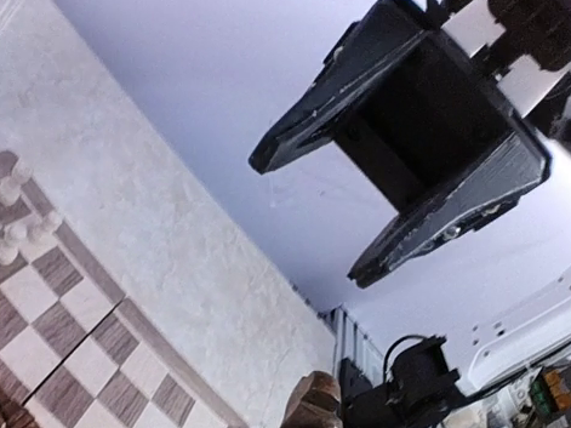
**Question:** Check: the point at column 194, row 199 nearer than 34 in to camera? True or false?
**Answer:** true

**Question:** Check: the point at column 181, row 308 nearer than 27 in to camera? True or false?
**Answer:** true

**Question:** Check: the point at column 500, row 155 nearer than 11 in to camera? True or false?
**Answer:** true

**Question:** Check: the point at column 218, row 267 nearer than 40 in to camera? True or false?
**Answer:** true

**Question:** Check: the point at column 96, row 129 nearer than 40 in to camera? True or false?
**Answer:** true

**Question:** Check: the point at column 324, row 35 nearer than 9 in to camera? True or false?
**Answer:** false

